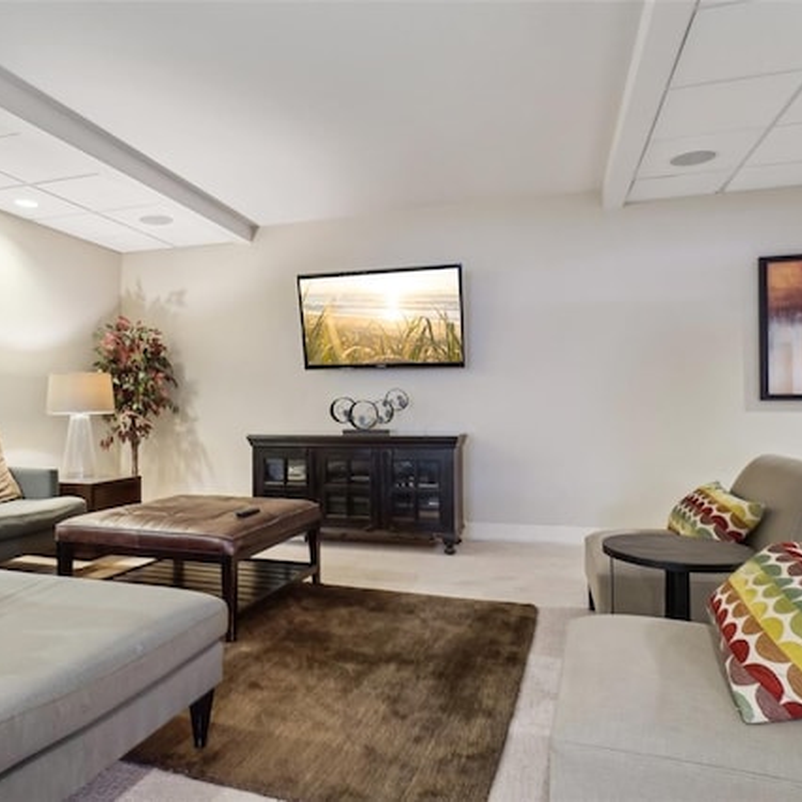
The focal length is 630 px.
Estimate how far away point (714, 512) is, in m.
2.603
